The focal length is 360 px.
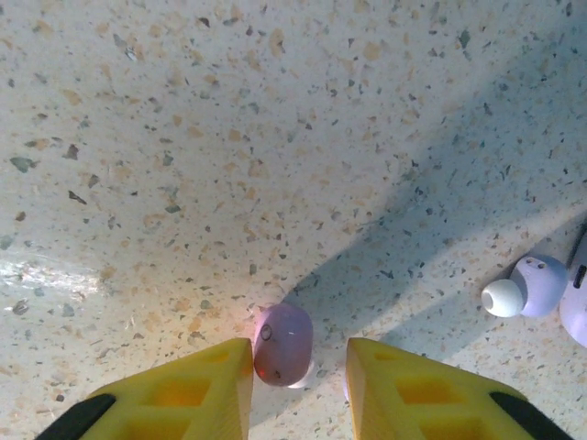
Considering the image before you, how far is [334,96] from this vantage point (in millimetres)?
90

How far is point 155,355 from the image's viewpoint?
0.10 metres

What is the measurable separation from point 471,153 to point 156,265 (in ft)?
0.31

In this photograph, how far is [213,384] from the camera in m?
0.07

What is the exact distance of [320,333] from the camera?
0.11m

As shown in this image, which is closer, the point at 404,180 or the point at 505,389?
the point at 505,389

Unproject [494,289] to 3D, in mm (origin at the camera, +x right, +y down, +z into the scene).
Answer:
(66, 21, 117)

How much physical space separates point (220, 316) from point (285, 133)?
5.2cm

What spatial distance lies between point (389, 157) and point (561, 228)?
7.5cm

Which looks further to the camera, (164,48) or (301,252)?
(301,252)

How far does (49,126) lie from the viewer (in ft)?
0.25

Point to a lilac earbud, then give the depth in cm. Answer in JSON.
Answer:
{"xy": [528, 287], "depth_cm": 11.5}

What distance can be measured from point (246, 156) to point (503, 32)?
78 mm

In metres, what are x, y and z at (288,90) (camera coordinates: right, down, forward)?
(-0.002, -0.032, 0.086)

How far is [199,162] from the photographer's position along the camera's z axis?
0.09 metres

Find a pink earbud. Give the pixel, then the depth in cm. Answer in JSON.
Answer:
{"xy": [282, 345], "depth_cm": 8.8}

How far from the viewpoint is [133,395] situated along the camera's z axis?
0.06 metres

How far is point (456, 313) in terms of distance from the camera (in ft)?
0.40

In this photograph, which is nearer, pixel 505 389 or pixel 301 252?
pixel 505 389
